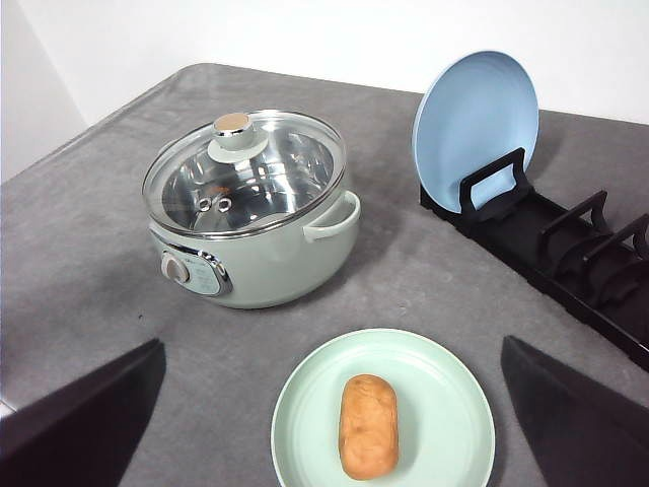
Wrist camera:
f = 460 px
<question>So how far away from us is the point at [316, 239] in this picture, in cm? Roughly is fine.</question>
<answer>49 centimeters</answer>
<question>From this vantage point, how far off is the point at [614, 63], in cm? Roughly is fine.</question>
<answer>69 centimeters</answer>
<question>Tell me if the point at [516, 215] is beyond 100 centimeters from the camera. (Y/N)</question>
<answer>N</answer>
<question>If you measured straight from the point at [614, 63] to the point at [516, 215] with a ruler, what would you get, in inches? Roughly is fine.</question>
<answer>12 inches</answer>
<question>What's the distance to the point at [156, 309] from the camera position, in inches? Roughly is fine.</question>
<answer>23 inches</answer>
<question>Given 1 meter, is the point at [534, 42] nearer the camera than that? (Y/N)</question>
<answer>Y</answer>
